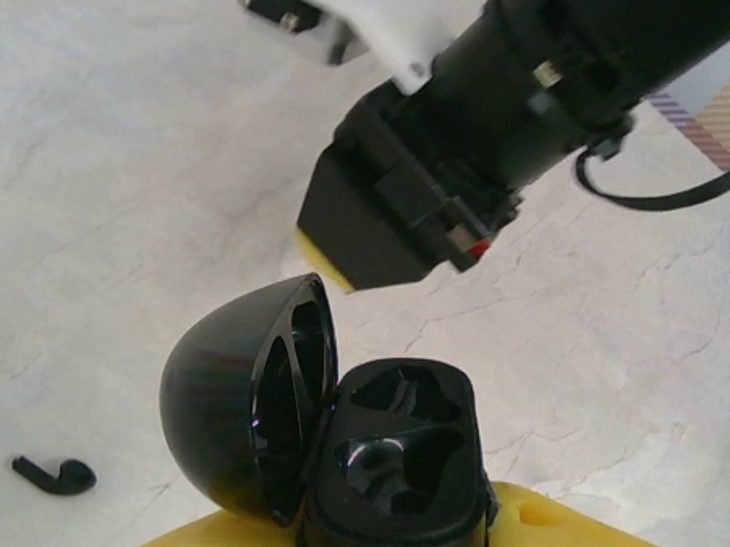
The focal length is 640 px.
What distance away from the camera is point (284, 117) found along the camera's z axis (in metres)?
0.426

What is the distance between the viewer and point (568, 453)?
1.163 feet

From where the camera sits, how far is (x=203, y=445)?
0.065m

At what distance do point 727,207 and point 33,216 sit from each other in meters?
0.556

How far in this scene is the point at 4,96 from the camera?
35.7 centimetres

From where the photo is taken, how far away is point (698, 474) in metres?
0.378

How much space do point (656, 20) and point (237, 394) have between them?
0.164m

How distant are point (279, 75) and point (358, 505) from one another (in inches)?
16.48

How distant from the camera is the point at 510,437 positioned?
347 millimetres

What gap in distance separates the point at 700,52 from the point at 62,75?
1.129 ft

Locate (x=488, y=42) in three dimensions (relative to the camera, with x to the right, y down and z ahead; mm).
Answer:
(39, -72, 198)

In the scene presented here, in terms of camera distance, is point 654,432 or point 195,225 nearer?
point 195,225

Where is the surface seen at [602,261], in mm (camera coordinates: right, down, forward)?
(175, -9, 459)

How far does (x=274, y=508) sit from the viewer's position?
66mm

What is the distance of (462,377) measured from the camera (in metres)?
0.096

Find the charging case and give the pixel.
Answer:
(402, 510)

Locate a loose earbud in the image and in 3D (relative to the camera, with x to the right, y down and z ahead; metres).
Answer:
(73, 478), at (-0.116, 0.082, 0.256)

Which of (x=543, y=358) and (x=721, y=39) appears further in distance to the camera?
(x=543, y=358)

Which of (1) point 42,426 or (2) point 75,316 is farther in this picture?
(2) point 75,316
